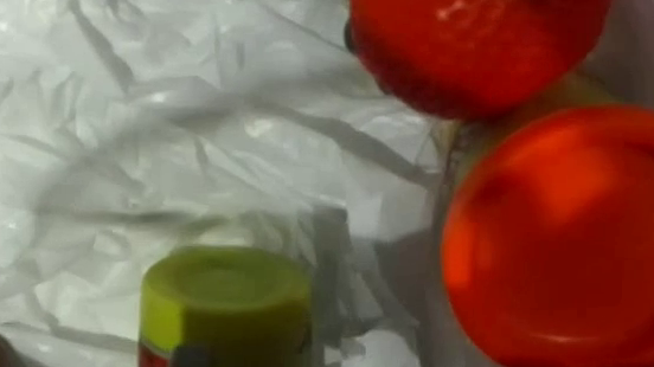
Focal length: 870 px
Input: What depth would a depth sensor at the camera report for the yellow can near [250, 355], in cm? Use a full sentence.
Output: Measured from the camera, the yellow can near [250, 355] is 17.6 cm away.
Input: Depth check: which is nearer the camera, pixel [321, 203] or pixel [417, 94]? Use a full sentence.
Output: Of pixel [321, 203] and pixel [417, 94], the lower depth value goes to pixel [417, 94].
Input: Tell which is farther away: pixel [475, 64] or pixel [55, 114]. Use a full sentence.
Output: For pixel [475, 64] versus pixel [55, 114], the deeper object is pixel [55, 114].
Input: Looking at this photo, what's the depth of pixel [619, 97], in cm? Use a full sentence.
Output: From the lens, pixel [619, 97] is about 17.3 cm away.
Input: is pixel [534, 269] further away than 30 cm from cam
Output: no
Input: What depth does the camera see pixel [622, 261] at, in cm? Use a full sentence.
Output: Along the camera's viewing axis, pixel [622, 261] is 15.3 cm out.
